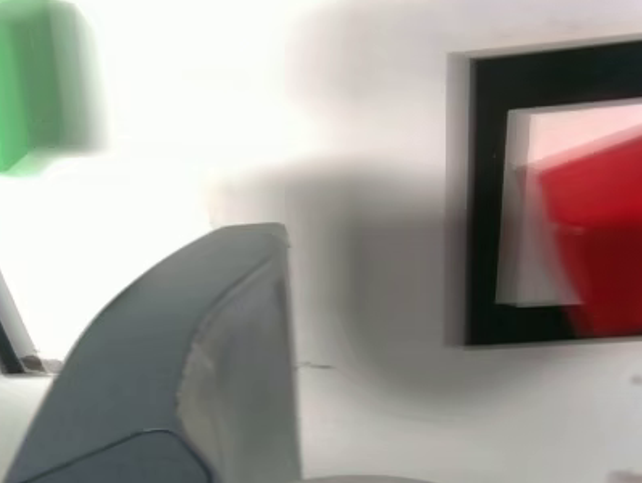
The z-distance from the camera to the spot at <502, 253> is 21.8 cm.
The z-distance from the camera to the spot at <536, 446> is 26.0 cm.
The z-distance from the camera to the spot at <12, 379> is 25.4 cm.
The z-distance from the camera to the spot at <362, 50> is 18.8 cm.
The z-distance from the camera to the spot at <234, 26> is 18.6 cm.
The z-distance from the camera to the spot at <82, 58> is 19.1 cm.
